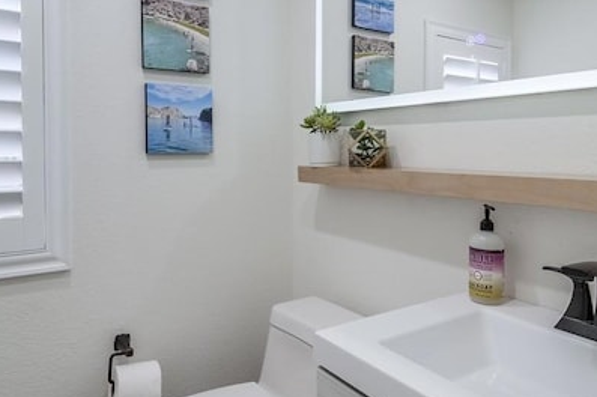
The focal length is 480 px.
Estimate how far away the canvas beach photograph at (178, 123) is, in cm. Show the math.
Opposite edges: (178, 83), (178, 155)
True size ≈ 23.0 cm
Size in pixels = 155 − 83 = 72 px
Depth = focal length × true size / size in pixels = 480 × 23.0 / 72 = 153.3 cm
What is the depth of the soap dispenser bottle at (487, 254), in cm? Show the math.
Opposite edges: (487, 203), (487, 304)
True size ≈ 22.4 cm
Size in pixels = 304 − 203 = 101 px
Depth = focal length × true size / size in pixels = 480 × 22.4 / 101 = 106.5 cm
